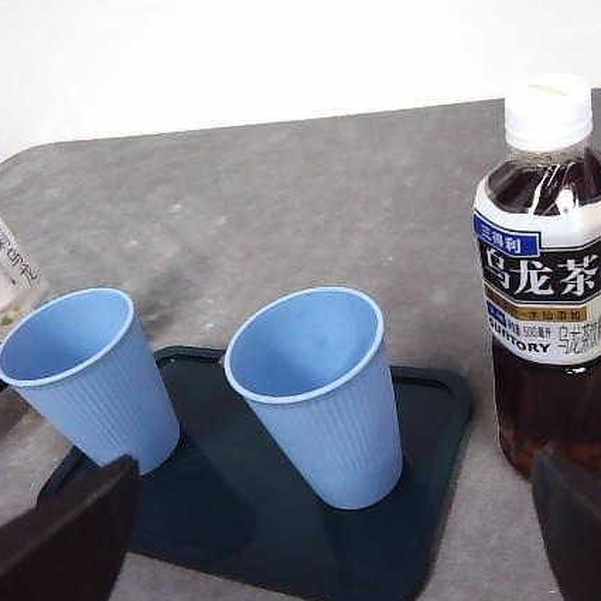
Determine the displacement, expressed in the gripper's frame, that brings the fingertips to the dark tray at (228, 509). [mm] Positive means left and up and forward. (64, -171, 210)
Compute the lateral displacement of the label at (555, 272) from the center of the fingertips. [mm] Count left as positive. -82
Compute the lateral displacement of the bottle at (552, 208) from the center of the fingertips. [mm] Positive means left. -76
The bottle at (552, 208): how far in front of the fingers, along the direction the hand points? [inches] 4.8
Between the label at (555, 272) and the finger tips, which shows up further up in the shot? The label at (555, 272).
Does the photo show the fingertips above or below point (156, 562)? Above.
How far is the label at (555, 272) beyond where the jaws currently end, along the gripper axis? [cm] 12.6
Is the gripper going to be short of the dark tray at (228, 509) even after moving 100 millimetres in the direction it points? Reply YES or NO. YES.
